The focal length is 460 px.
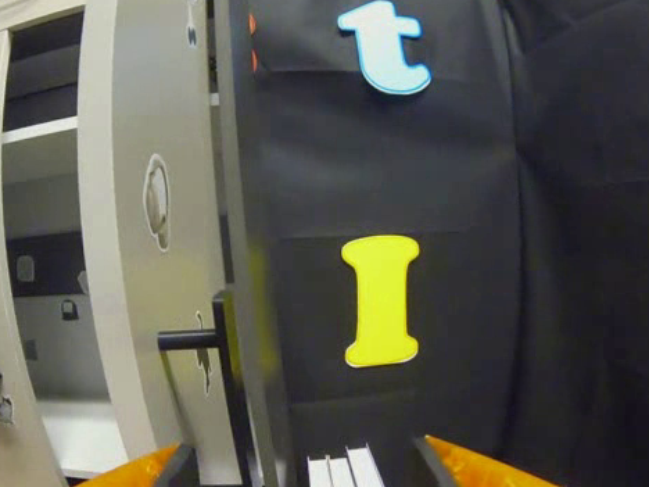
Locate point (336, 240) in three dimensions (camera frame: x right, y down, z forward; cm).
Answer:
(2.0, -0.5, 72.6)

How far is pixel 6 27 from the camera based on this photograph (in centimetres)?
27.9

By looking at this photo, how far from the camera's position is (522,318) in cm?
79.2

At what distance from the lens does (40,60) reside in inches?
14.52

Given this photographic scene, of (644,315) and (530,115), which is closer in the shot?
(644,315)

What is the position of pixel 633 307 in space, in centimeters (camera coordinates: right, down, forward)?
(44.9, 10.2, 52.8)

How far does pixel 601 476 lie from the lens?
0.536 metres

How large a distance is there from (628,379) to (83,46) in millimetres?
733

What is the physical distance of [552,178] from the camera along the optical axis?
2.325 feet

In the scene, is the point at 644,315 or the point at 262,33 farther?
the point at 262,33

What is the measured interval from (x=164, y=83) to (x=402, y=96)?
25.32 inches

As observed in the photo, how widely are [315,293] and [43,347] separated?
1.429 feet

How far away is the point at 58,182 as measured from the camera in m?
0.515

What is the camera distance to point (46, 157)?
1.266 ft

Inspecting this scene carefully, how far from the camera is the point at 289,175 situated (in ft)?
2.325

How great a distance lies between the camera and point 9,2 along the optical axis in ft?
0.915

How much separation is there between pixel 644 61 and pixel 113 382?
2.272ft

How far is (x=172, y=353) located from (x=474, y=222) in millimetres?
706

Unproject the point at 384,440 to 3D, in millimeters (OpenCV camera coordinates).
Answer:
(118, 416, 753)

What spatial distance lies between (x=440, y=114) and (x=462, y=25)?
24.3cm

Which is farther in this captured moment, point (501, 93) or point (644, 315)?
point (501, 93)
